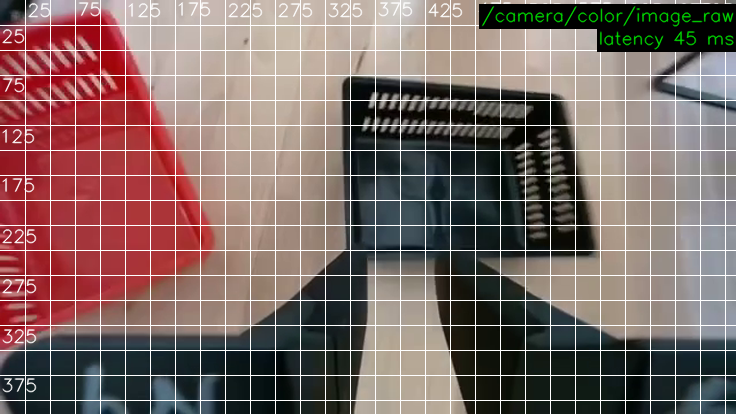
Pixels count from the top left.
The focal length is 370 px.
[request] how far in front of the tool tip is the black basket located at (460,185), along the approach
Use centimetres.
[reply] 17.0cm
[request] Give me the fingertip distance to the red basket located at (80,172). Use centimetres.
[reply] 21.8cm
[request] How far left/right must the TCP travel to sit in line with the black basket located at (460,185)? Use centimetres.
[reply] 5.8cm to the right
